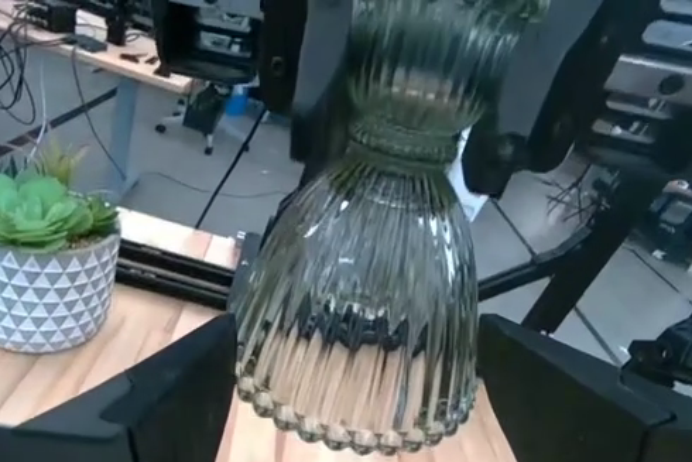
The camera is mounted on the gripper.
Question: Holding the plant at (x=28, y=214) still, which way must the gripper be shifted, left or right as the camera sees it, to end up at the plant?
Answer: left

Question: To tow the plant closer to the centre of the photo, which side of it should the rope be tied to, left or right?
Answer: right

